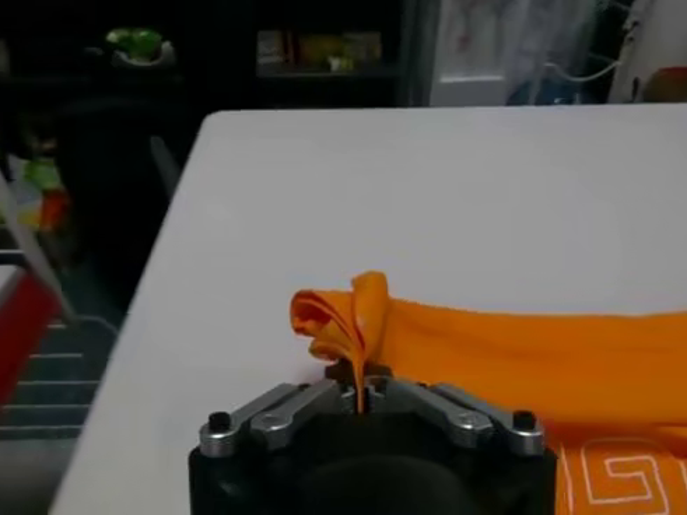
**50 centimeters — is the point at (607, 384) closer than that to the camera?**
yes

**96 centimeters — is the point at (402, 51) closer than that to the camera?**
no

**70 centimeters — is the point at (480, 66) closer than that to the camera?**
no

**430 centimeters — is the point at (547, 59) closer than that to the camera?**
yes

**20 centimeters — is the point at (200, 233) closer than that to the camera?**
no

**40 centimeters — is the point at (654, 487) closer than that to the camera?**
yes

